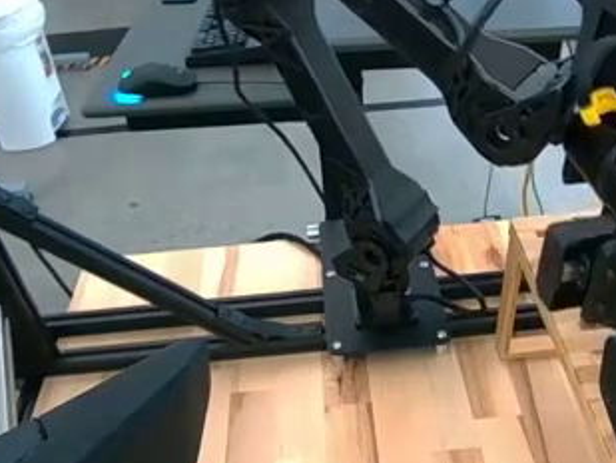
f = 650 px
Please report the distance between the lens and the spot at pixel [92, 216].
Answer:
223.7 cm
Please report the distance between the lens and the spot at pixel [196, 290].
Answer:
75.4 cm
Please report the distance between the lens and the spot at pixel [437, 64].
Answer:
45.2 cm
Please report the distance between the lens and the spot at pixel [86, 278].
Answer:
77.8 cm
Please report the distance between the lens and the spot at pixel [108, 148].
Answer:
258.0 cm
Please report the distance between the lens and the spot at pixel [515, 134].
Answer:
42.5 cm
How far is the spot at pixel [252, 184] from where the picture was taken?
Answer:
229.9 cm
